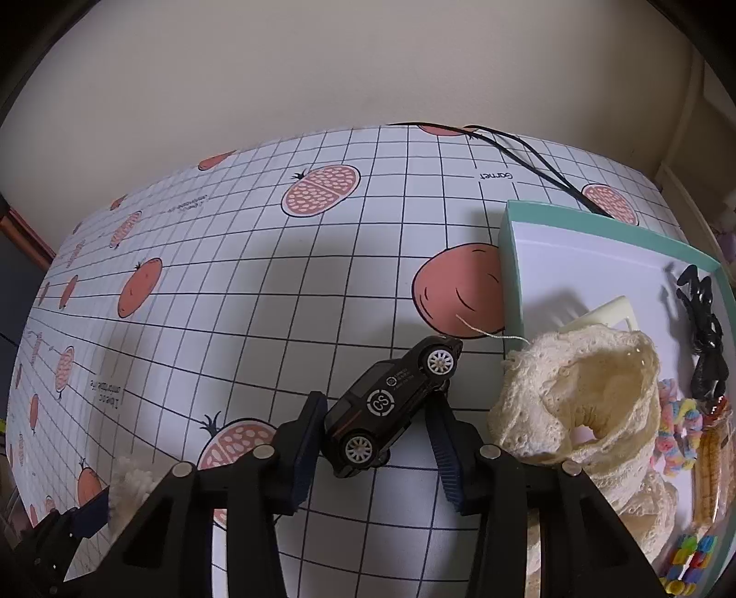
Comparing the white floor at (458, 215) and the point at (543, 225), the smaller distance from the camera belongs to the point at (543, 225).
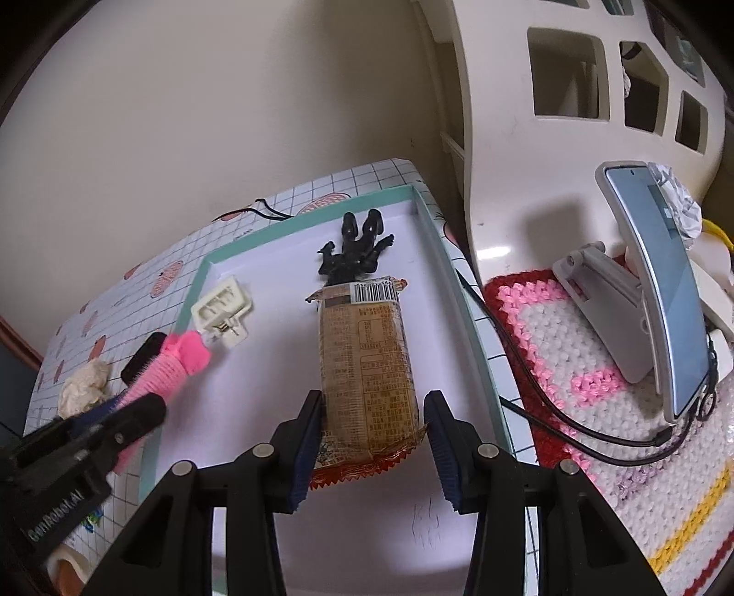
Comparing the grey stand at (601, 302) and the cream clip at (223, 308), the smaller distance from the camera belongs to the grey stand.
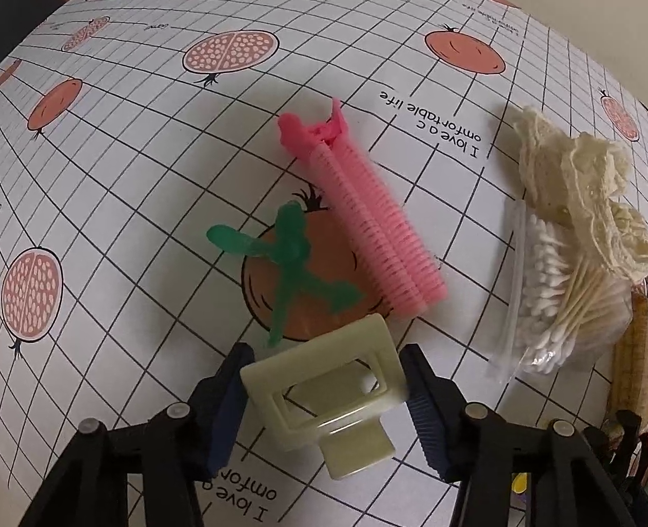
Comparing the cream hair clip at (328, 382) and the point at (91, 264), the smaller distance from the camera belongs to the cream hair clip at (328, 382).
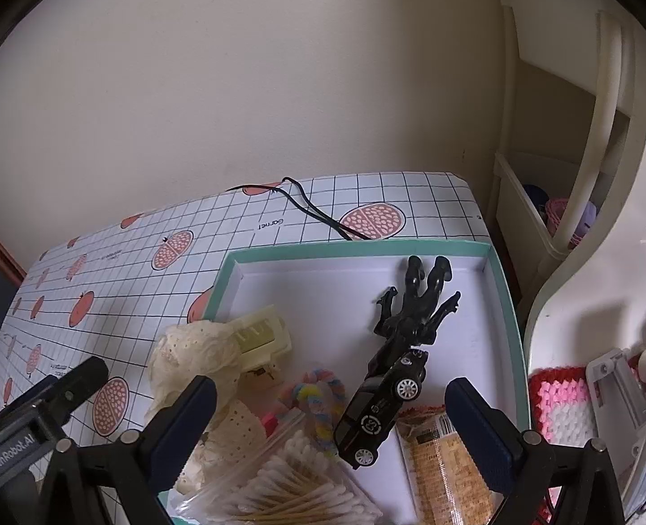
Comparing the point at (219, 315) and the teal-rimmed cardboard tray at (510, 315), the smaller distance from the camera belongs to the teal-rimmed cardboard tray at (510, 315).
